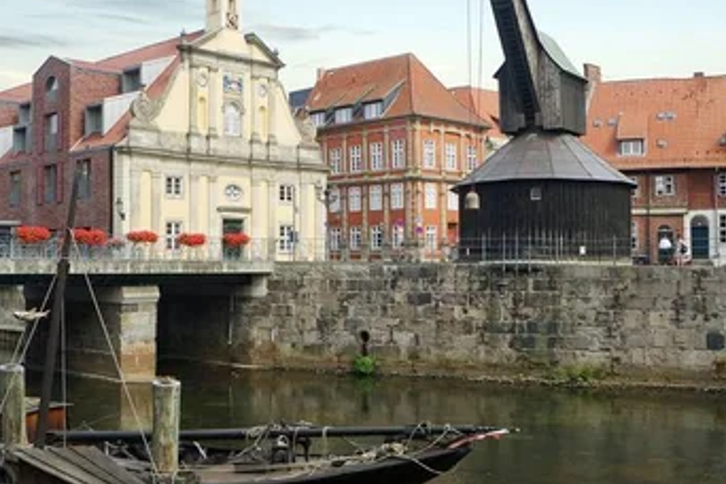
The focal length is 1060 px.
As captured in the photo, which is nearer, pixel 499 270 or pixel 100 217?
pixel 499 270

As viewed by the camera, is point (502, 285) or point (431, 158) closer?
point (502, 285)

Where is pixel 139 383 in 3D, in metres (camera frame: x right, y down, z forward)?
(-8.17, 5.15, 38.92)

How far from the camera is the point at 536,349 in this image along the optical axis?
1502 inches

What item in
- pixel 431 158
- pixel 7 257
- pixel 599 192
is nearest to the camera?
pixel 7 257

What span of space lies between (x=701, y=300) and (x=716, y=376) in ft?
8.42

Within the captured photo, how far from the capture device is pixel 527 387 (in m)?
37.4

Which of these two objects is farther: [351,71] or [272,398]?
[351,71]

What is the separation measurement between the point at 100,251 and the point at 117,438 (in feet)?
72.2

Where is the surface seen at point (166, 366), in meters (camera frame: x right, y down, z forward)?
(-8.38, 5.30, 45.52)

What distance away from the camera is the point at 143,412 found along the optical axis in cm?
3255

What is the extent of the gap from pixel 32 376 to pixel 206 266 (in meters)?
7.91

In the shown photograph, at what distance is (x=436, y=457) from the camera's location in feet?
58.7

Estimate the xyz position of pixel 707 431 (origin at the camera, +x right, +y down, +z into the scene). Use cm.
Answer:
(935, 515, 2893)

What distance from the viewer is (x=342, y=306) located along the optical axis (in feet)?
139

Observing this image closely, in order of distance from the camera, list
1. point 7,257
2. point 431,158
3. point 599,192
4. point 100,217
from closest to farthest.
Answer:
1. point 7,257
2. point 599,192
3. point 100,217
4. point 431,158

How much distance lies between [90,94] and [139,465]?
1441 inches

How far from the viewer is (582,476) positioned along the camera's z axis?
23.5m

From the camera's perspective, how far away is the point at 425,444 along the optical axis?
1877 centimetres

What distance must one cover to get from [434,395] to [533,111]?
12.7 metres

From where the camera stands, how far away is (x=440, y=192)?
6802 cm

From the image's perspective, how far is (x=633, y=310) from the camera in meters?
36.7

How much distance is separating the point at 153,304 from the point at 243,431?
2097cm
